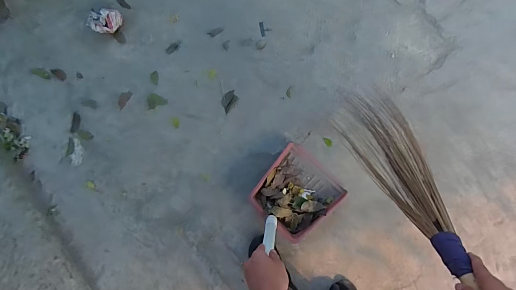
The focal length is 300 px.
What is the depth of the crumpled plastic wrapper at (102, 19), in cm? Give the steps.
Endpoints: (86, 22), (123, 22)
True span ~ 14.2 cm
Apparent span = 123 - 86 = 37 px
Depth = focal length * true span / apparent span = 300 * 14.2 / 37 = 115.1 cm
